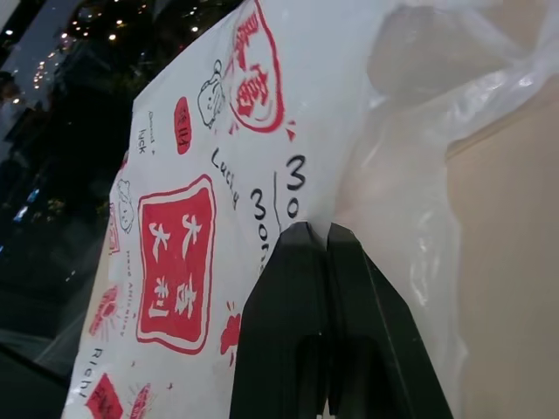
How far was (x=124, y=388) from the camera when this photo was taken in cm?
17.1

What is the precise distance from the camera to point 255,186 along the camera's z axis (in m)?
0.12

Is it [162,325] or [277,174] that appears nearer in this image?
[277,174]

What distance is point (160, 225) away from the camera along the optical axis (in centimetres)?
17.8

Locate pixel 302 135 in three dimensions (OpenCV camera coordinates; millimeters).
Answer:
(7, -24, 109)

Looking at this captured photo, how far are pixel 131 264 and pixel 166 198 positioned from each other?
0.171 ft

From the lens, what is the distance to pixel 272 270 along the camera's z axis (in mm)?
71

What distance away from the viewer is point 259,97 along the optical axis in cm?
12.5

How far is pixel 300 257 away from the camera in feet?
0.24

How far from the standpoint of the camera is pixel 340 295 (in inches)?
2.58

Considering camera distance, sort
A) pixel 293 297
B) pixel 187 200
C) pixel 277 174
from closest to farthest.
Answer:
pixel 293 297, pixel 277 174, pixel 187 200

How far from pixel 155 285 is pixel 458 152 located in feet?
0.53

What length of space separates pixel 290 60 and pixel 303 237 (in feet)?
0.23

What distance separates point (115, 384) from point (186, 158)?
0.12m

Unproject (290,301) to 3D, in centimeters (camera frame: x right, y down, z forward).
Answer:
(0.2, 1.7, 6.4)

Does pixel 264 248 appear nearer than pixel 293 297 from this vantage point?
No

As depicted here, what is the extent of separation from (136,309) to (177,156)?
8.5 centimetres

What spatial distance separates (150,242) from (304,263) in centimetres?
13.6

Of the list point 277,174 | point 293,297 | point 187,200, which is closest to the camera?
point 293,297

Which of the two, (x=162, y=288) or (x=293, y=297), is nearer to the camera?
(x=293, y=297)

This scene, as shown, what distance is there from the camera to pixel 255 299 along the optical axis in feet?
0.22

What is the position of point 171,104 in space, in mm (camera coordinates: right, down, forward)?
(-58, -57, 184)

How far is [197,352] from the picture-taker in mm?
136
